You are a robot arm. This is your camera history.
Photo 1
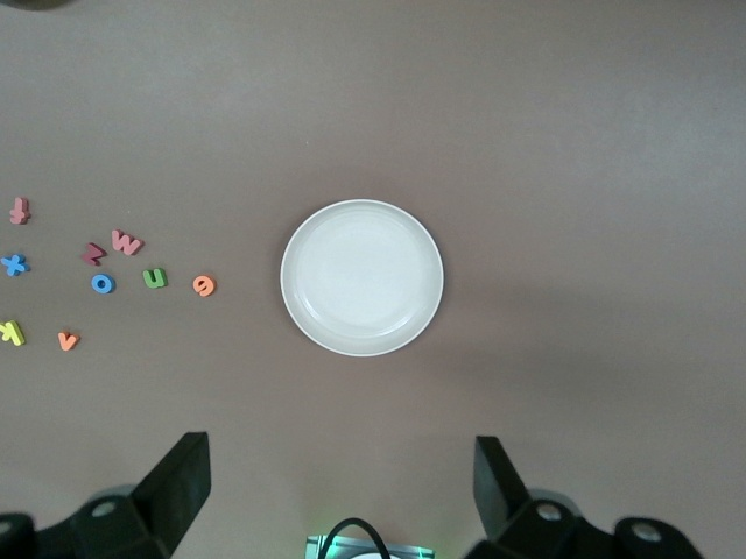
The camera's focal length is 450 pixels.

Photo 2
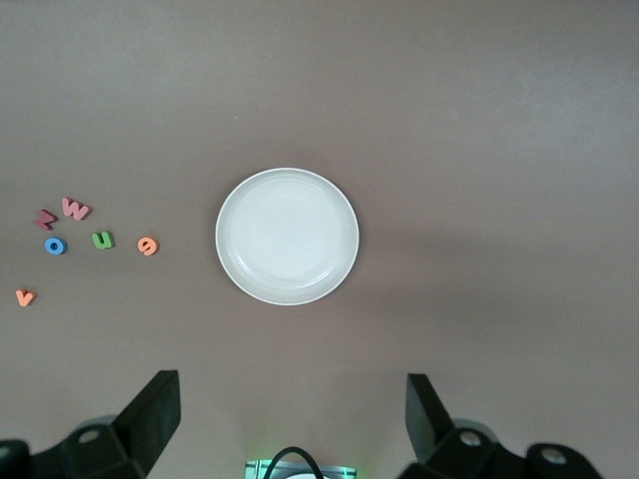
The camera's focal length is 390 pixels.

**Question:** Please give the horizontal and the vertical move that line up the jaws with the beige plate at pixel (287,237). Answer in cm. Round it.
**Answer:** left 4 centimetres, up 2 centimetres

